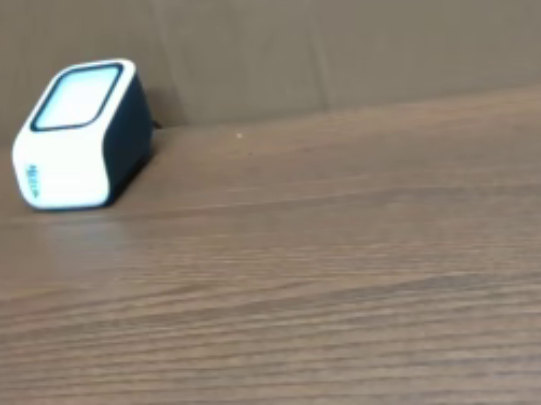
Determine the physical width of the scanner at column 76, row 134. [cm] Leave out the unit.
12.1
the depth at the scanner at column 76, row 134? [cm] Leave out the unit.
57.1
